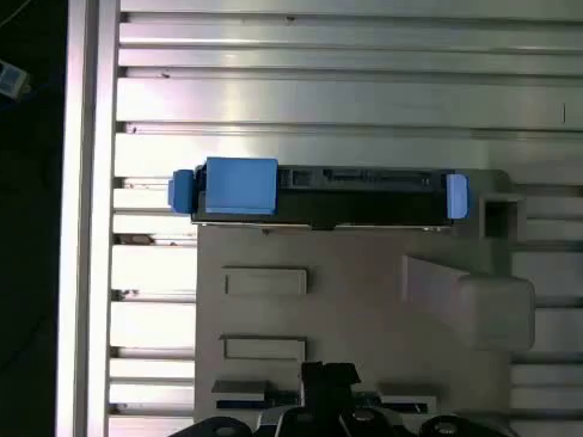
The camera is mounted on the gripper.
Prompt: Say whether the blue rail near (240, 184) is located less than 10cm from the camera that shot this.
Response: no

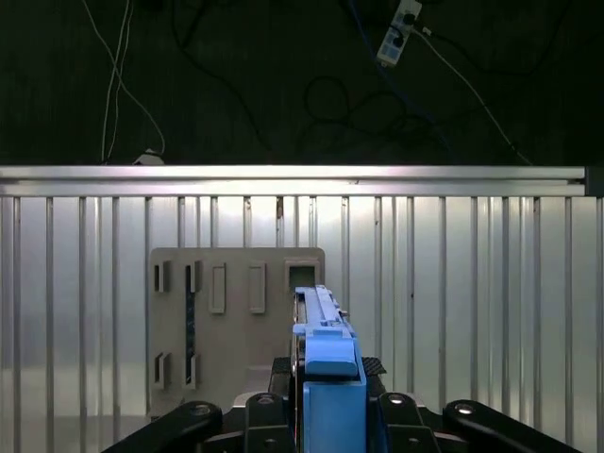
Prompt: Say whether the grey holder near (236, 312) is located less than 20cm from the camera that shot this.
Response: no

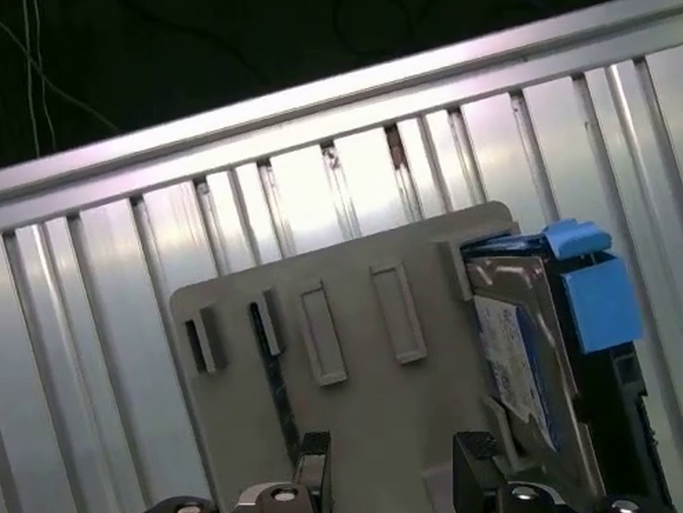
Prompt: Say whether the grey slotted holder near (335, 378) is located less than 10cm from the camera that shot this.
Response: no

